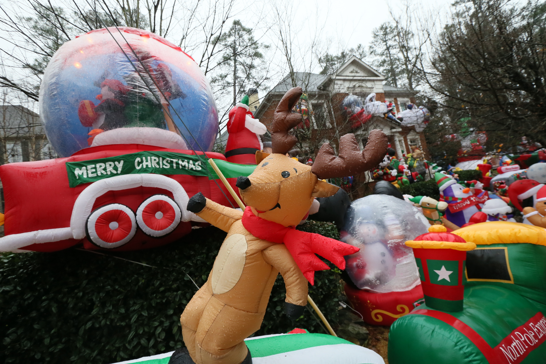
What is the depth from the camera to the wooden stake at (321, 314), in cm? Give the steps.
Opposite edges: (307, 296), (335, 336)
True size across the line of sight ≈ 42.9 cm
Size in pixels = √((335 − 307)² + (336 − 296)²) = 49 px
Focal length ≈ 270 px
Depth = focal length × true size ÷ size in pixels = 270 × 42.9 ÷ 49 = 236.4 cm
